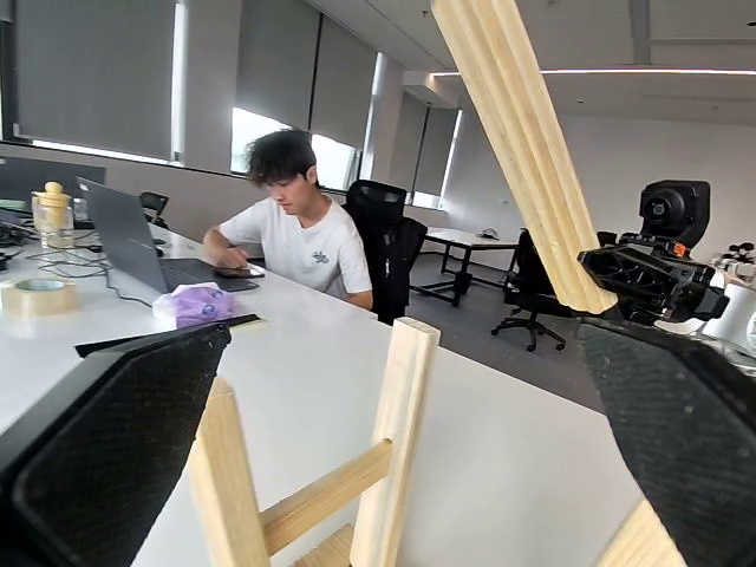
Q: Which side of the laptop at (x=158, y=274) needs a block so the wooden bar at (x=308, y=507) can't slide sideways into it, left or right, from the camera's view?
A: right
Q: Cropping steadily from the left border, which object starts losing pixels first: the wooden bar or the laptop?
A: the laptop
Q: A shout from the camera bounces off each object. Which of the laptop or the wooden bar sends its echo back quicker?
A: the wooden bar
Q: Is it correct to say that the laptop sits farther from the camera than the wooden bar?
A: yes
